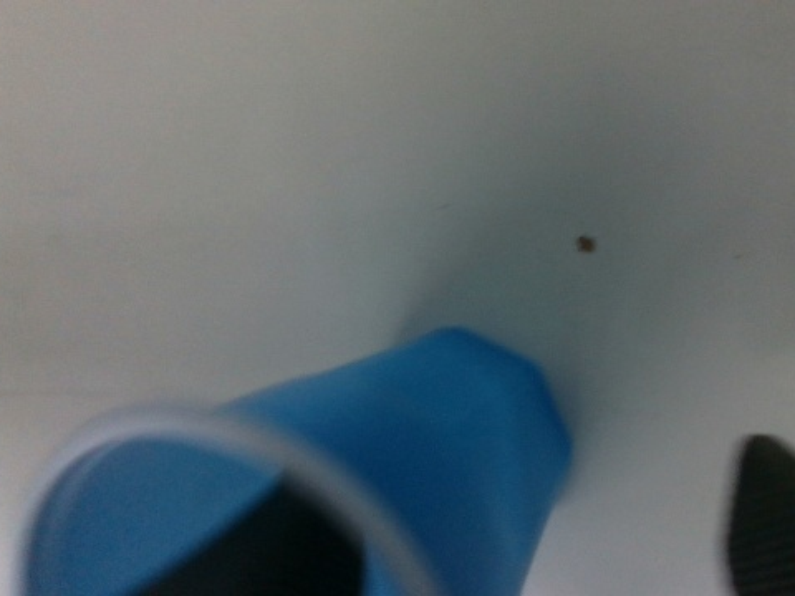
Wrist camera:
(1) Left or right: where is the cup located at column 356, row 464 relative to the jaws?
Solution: Left
